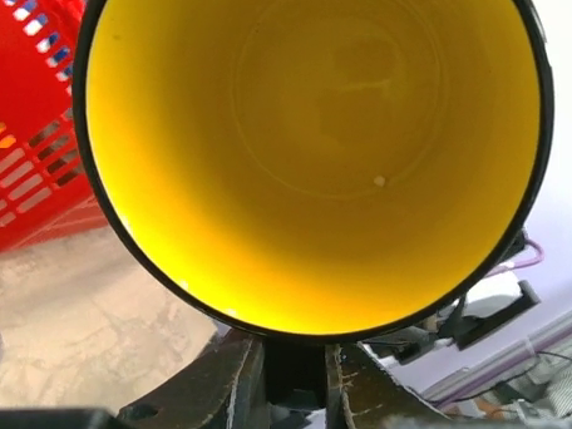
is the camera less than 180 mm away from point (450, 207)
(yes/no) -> yes
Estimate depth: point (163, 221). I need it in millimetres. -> about 114 mm
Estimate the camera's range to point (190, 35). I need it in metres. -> about 0.120 m
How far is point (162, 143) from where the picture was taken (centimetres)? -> about 12.1 cm
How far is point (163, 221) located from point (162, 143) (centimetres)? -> about 2.0 cm
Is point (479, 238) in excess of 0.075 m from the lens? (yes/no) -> yes
